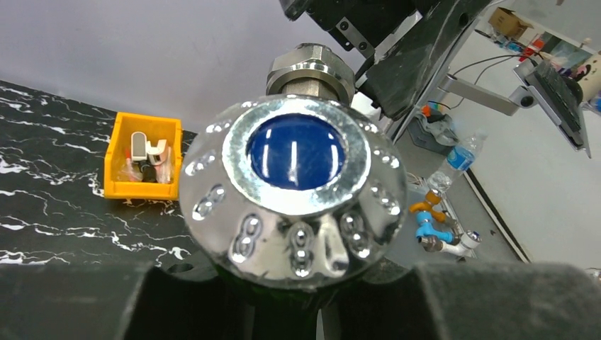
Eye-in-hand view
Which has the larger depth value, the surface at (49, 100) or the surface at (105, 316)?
surface at (49, 100)
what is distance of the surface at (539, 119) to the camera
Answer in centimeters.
225.8
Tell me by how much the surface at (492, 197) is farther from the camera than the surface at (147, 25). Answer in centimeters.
187.5
